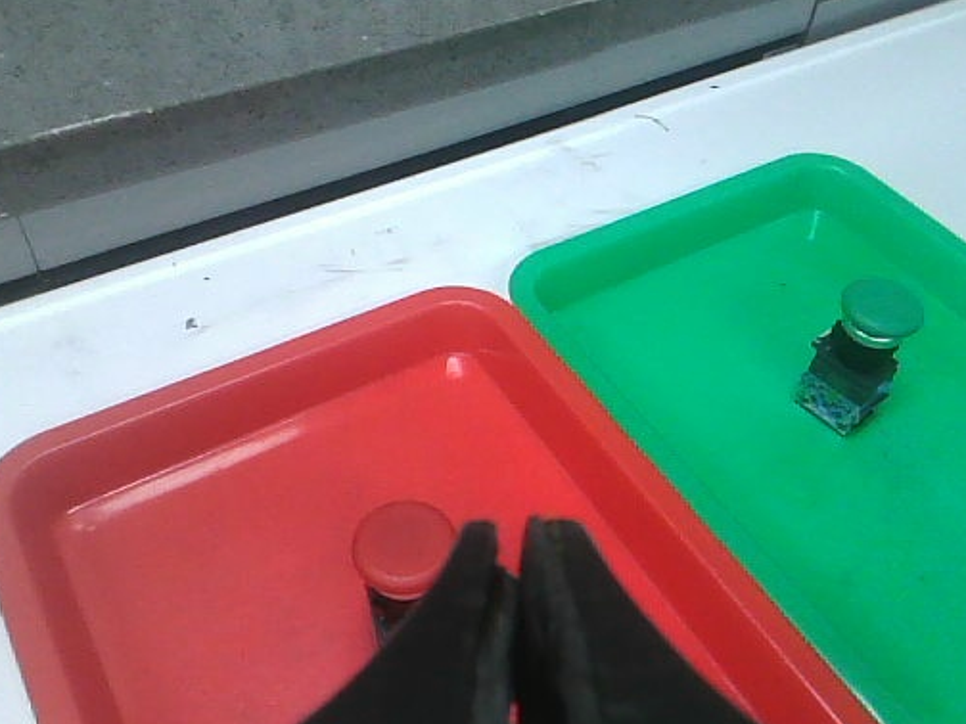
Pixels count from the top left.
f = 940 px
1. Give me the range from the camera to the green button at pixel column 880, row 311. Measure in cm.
43.1 centimeters.
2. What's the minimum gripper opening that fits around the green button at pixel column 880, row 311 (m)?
0.036 meters.
